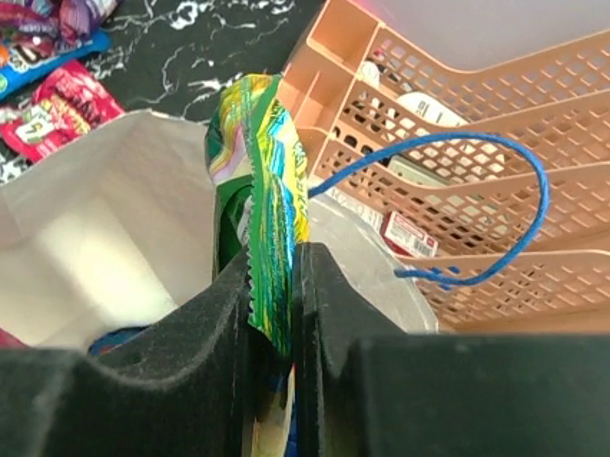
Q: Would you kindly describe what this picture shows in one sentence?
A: A dark gripper holds a shiny green and yellow wrapper over a pale, open bag or container, with a peach-coloured plastic basket and other colourful packets on a dark speckled surface nearby.
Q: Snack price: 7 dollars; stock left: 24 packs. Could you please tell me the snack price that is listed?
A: 7 dollars
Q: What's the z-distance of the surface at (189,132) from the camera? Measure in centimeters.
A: 29.0 centimetres.
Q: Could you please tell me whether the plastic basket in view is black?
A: No, it isn't.
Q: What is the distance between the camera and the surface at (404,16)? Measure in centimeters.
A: 67.6 centimetres.
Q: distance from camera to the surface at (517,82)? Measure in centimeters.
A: 60.5 centimetres.
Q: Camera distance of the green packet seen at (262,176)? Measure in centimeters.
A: 15.0 centimetres.
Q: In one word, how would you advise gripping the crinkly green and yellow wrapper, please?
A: Gently
